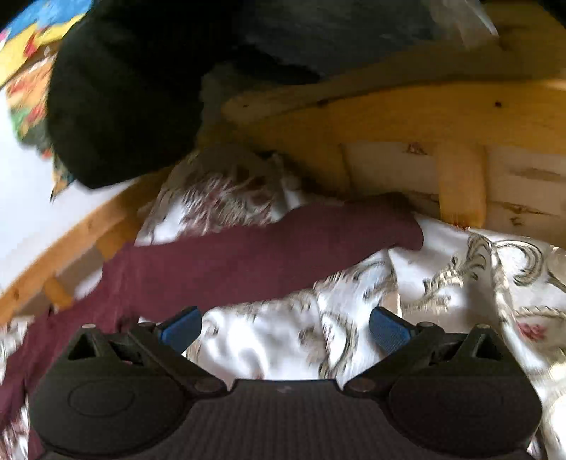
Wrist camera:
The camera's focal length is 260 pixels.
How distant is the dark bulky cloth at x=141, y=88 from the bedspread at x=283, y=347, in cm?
Close to 27.5 cm.
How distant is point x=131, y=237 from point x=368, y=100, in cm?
Close to 48.0 cm.
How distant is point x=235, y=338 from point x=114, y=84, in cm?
Close to 27.5 cm.
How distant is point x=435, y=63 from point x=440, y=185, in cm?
Close to 11.5 cm.
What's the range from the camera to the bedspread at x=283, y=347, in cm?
21.9 cm.
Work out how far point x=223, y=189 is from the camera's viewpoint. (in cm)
Point x=223, y=189 sits about 34.3 cm away.
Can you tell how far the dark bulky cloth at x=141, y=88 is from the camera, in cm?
Maybe 18.6 cm.
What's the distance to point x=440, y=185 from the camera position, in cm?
I'd say 21.3 cm.
